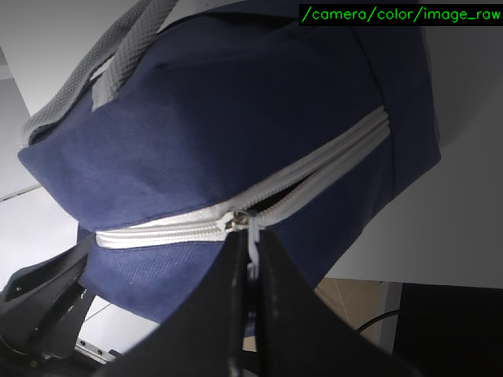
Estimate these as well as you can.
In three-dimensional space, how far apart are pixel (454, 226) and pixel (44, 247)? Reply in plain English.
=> Approximately 44.5 in.
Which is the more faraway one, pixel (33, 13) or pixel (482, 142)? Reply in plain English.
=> That would be pixel (33, 13).
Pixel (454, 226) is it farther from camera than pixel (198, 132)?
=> yes
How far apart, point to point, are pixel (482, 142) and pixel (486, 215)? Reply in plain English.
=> Close to 2.3 in.
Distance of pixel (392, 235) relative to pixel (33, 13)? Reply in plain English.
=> ~23.4 in
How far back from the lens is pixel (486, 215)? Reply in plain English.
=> It's 11.5 in away.
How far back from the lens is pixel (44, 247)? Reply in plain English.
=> Its depth is about 44.4 in.
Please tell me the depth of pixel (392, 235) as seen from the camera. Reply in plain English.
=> It's about 13.6 in away.
